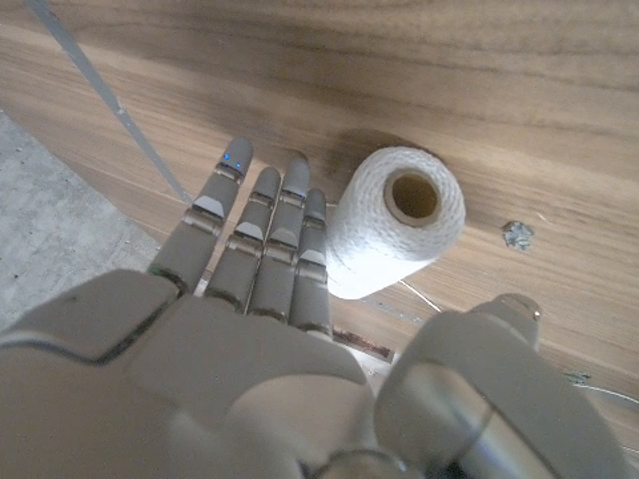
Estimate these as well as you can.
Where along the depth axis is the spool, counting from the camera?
12.0 cm.
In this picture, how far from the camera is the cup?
I can't find the cup in this picture.
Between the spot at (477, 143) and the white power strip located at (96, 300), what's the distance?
I don't see any white power strip in this image.
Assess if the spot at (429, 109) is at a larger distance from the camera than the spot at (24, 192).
No.
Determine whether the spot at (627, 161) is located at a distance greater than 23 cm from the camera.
No.
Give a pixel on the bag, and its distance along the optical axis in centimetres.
No bag in view, so I can't say.
